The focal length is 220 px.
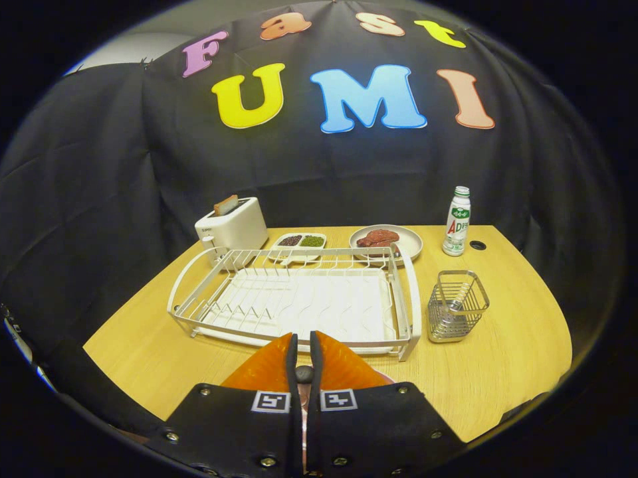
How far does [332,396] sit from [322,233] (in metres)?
0.682

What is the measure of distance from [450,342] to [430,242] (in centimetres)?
38.7

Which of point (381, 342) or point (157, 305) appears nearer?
point (381, 342)

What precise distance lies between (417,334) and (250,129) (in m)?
0.816

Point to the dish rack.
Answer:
(405,299)

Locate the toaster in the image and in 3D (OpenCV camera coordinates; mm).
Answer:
[232, 226], at (-220, -40, 528)

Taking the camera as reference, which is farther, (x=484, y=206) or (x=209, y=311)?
(x=484, y=206)

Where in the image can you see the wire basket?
(459, 306)

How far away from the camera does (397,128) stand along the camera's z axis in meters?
0.576

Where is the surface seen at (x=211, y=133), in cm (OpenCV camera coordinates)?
(-41.1, -48.3, 68.0)

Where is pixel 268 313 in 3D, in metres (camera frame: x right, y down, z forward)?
(-0.095, 0.163, 0.389)

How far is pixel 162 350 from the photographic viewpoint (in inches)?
11.31

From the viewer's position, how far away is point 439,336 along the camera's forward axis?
0.263 meters

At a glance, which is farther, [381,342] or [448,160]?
[448,160]

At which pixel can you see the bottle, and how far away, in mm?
(456, 222), 454 mm

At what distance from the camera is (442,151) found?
0.576 meters

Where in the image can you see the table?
[505,358]

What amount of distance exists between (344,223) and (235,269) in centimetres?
42.5

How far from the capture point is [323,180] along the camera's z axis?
2.347 ft

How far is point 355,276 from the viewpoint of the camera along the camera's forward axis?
18.70 inches

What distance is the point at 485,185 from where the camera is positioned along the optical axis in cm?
58.6

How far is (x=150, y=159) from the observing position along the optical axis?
70.0 centimetres
